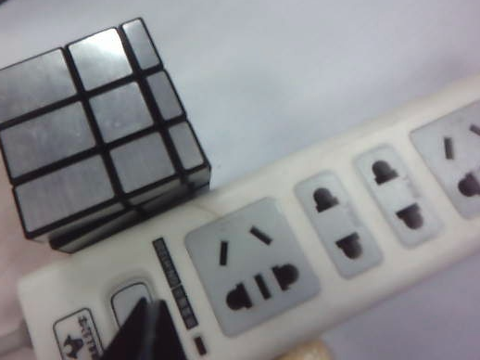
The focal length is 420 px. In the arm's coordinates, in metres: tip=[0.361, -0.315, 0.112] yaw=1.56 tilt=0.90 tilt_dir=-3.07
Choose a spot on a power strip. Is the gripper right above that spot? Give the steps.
Power strip: at (287, 250)
Where the gripper would land: (175, 308)
Gap right in the picture ≈ 0.037 m
Gap up in the picture ≈ 0.018 m
Picture right, in the arm's axes = (cos(yaw), sin(yaw)) = (cos(1.56), sin(1.56)) = (0.011, 1.000)
Picture up, in the arm's axes = (-sin(yaw), cos(yaw)) = (-1.000, 0.011)
Move = gap right × picture right + gap up × picture up = 0.037 × (0.011, 1.000) + 0.018 × (-1.000, 0.011) = (-0.018, 0.037) m
Goal = tip + move = (0.361, -0.315) + (-0.018, 0.037) = (0.343, -0.278) m
Length of the move = √((-0.018)² + 0.037²) = 0.041 m
Lined up (within 0.02 m)? 0.041 ≥ 0.02, so no
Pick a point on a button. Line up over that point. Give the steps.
Button: at (126, 299)
Where the gripper would land: (175, 308)
Gap right in the picture ≈ -0.015 m
Gap up in the picture ≈ 0.003 m
Picture right, in the arm's axes = (cos(yaw), sin(yaw)) = (cos(1.56), sin(1.56)) = (0.011, 1.000)
Picture up, in the arm's axes = (-sin(yaw), cos(yaw)) = (-1.000, 0.011)
Move = gap right × picture right + gap up × picture up = -0.015 × (0.011, 1.000) + 0.003 × (-1.000, 0.011) = (-0.003, -0.015) m
Goal = tip + move = (0.361, -0.315) + (-0.003, -0.015) = (0.358, -0.330) m
Length of the move = √((-0.003)² + (-0.015)²) = 0.015 m
Lined up already (within 0.02 m)? 0.015 < 0.02, so yes
